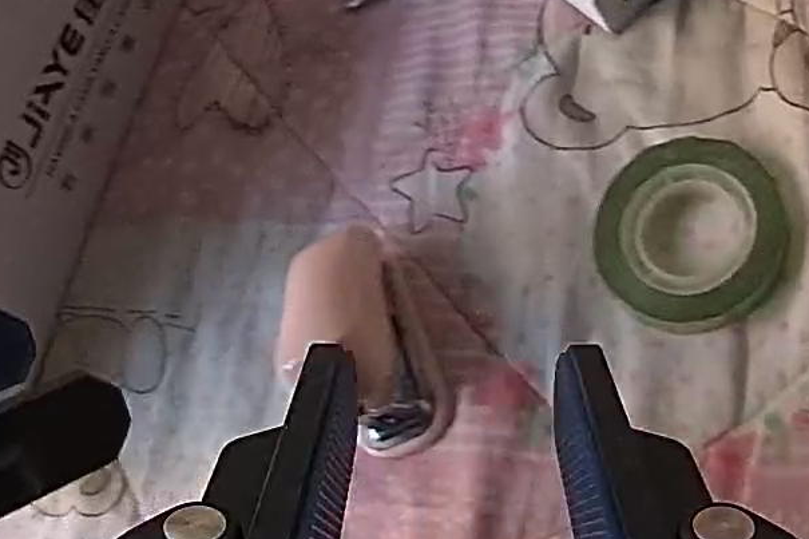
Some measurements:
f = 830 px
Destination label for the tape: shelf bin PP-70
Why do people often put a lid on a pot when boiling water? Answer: A lid traps heat and steam, so the water boils faster.
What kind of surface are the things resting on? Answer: A patterned, printed cloth
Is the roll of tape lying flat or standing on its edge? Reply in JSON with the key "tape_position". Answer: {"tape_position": "lying flat"}
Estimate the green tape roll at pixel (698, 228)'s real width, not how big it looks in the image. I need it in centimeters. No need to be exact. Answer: 5 centimeters
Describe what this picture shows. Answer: A gripper's two dark jaws reach over a printed cloth with a peach-coloured object with a shiny metal part, a green roll of tape and a box with lettering on it.
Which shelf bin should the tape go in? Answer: The tape should go in shelf bin PP-70.
